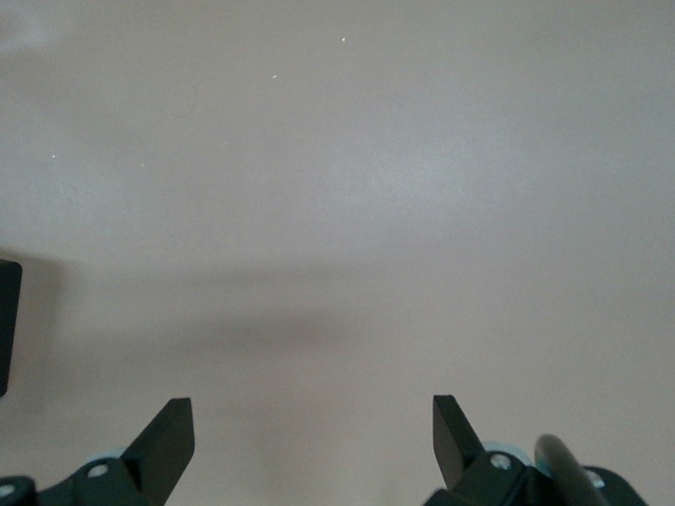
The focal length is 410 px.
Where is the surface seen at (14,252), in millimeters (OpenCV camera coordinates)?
(-515, -3, 638)

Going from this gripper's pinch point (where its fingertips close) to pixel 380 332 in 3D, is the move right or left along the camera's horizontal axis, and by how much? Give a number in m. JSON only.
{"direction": "right", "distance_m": 0.073}

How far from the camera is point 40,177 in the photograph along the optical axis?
2.059 ft

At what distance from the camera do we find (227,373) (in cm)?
64.8

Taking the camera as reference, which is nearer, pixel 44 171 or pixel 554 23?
pixel 554 23

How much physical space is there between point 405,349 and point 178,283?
1.212 ft

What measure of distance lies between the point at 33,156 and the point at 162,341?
34.9 centimetres

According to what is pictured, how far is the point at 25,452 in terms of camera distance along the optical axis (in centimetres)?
66.9

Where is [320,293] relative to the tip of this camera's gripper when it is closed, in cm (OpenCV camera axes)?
(-2.0, 0.0, 46.9)

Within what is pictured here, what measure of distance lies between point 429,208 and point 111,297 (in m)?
0.518

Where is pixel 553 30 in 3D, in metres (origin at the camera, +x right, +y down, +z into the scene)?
(0.311, -0.328, 0.590)

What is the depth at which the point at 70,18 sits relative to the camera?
60.7cm

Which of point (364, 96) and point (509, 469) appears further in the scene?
point (364, 96)

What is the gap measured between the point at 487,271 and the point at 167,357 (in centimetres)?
52.2

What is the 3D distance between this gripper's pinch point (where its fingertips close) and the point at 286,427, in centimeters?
54.1

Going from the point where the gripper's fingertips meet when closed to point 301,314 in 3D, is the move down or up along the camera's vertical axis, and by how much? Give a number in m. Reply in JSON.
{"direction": "down", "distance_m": 0.034}

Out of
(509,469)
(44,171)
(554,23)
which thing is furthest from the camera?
(44,171)

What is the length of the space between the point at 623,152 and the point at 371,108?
381 millimetres

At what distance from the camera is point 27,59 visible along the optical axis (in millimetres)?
613

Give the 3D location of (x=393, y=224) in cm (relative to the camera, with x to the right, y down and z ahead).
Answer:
(8.1, -4.7, 62.1)

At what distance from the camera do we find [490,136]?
60.5 cm

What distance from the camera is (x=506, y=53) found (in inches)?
23.39

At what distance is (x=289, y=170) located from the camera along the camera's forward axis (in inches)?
24.32

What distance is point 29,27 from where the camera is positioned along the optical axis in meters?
0.609

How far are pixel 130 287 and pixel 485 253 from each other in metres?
0.556

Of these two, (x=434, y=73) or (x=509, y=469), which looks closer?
(x=509, y=469)

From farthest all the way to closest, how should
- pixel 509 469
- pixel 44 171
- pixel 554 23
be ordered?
pixel 44 171
pixel 554 23
pixel 509 469
